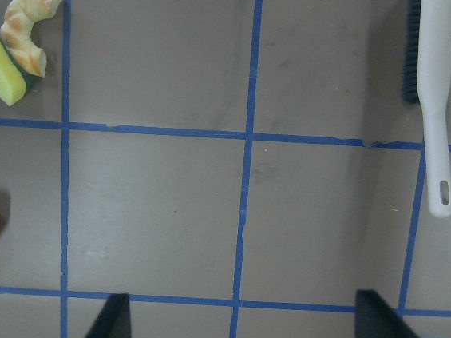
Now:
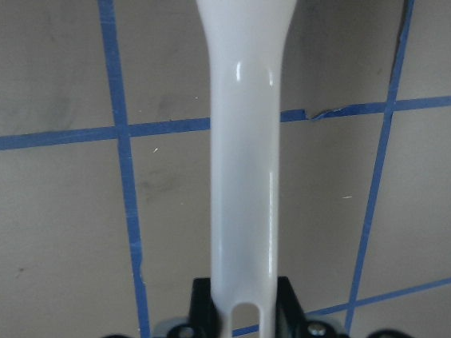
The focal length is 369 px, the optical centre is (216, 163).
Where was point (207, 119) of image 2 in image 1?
[298, 136]
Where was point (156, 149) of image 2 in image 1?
[266, 150]
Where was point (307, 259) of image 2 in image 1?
[362, 255]
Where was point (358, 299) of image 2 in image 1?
[406, 307]
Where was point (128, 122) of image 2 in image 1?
[253, 131]
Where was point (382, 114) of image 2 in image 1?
[419, 151]
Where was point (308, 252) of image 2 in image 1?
[362, 249]
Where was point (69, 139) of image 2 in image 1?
[220, 136]
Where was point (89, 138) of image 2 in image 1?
[231, 137]
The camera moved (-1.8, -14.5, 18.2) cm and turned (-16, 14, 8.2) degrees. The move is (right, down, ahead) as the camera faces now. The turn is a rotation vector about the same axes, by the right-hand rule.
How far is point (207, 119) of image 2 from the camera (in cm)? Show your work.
In image 1: (298, 136)
Lens distortion: small
With the camera's turn undone = (298, 136) rotated by (16, -14, -8.2) degrees = (196, 23)
Disparity in y = 23 − 119 = -96 px
Pixels from centre = 23 − 163 = -140 px
Depth = (focal length × move down − pixels from centre × move ahead) ÷ disparity = (369 × (-14.5) − (-140) × 18.2) ÷ (-96) = (-5350.5 − (-2548)) ÷ (-96) = -2802.5 ÷ (-96) = 29.2 cm
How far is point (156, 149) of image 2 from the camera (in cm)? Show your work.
In image 1: (266, 150)
Lens distortion: small
With the camera's turn undone = (266, 150) rotated by (16, -14, -8.2) degrees = (165, 42)
Disparity in y = 42 − 149 = -107 px
Pixels from centre = 42 − 163 = -121 px
Depth = (focal length × move down − pixels from centre × move ahead) ÷ disparity = (369 × (-14.5) − (-121) × 18.2) ÷ (-107) = (-5350.5 − (-2202.2)) ÷ (-107) = -3148.3 ÷ (-107) = 29.4 cm
